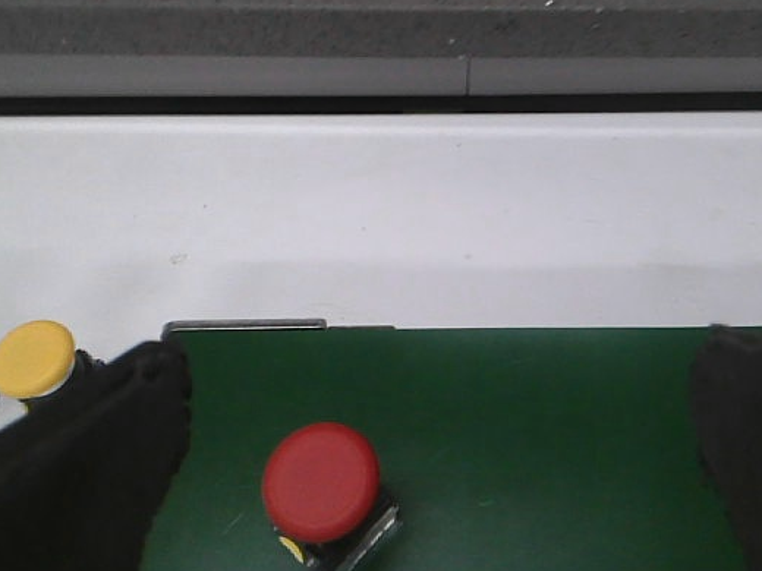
From the image, the width of the red button at (323, 470) is estimated at 3.9 centimetres.
The camera sees the red button at (323, 470) at a depth of 24.7 centimetres.
